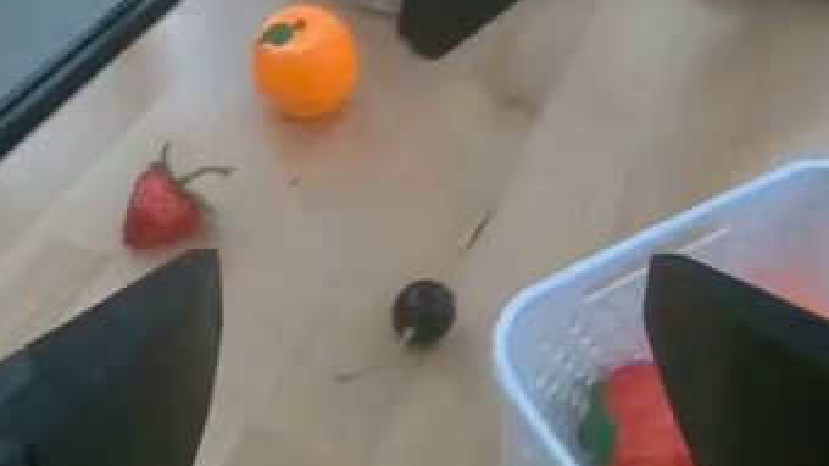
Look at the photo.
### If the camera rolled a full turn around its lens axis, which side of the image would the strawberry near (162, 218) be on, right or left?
left

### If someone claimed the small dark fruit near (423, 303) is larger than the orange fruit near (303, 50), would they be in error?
yes

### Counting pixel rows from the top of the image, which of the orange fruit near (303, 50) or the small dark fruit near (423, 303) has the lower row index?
the orange fruit

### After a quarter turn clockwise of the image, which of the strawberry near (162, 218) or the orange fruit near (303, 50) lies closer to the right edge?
the orange fruit

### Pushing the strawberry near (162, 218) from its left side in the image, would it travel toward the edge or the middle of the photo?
the middle

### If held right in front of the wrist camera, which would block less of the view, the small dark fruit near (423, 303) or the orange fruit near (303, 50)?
the small dark fruit

